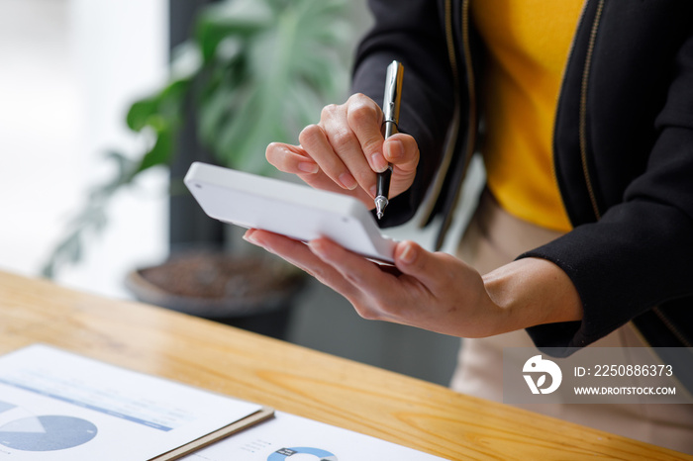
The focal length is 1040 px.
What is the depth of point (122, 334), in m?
0.914
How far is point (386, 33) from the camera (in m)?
1.019
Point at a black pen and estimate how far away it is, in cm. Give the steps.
Position in the image: (389, 130)
Edges: (379, 219), (395, 60)
Span in the image = sqrt((395 - 379)^2 + (219 - 60)^2) = 160 px
Physical span ≈ 13.0 cm
Distance = focal length * physical span / span in the image = 1040 * 13.0 / 160 = 84.5 cm
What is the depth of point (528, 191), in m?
1.013
